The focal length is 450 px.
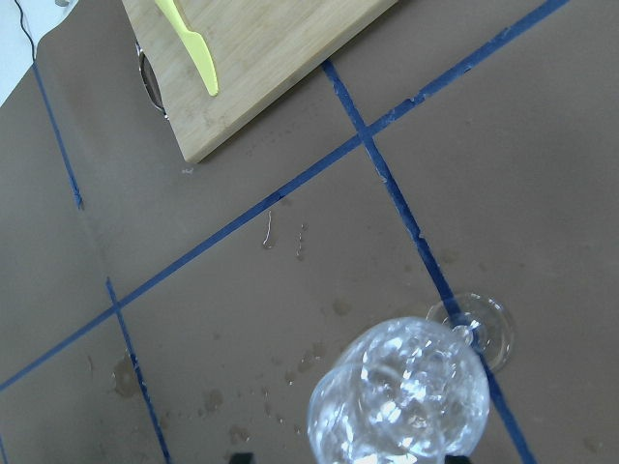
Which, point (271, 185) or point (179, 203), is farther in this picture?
point (179, 203)

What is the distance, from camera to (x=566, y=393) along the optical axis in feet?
1.074

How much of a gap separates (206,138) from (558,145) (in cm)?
33.1

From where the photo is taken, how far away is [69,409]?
64.7cm

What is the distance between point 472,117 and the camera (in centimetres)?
35.6

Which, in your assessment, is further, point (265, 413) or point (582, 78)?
point (265, 413)

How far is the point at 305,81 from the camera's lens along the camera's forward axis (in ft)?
1.423

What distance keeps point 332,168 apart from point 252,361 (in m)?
0.220

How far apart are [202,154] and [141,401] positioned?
1.065 ft

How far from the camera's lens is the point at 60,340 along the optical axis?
2.146 feet

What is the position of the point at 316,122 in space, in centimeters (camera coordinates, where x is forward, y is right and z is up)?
(42.8, 0.6, 10.4)

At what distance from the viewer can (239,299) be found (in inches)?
18.95

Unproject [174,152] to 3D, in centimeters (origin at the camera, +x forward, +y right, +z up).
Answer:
(52.5, -16.0, 9.2)

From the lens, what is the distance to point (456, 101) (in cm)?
36.2

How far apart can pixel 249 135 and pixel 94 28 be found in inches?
12.20

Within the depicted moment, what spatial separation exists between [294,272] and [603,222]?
0.859 feet

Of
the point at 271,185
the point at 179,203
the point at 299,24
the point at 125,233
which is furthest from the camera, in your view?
the point at 125,233

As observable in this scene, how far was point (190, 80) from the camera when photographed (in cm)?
48.7

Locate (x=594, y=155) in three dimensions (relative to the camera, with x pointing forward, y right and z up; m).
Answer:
(0.315, 0.200, 0.053)

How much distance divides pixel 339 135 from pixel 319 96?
4.5cm

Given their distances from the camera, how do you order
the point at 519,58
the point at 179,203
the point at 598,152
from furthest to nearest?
the point at 179,203, the point at 519,58, the point at 598,152

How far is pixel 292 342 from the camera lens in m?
0.448

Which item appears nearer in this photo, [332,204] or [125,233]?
[332,204]
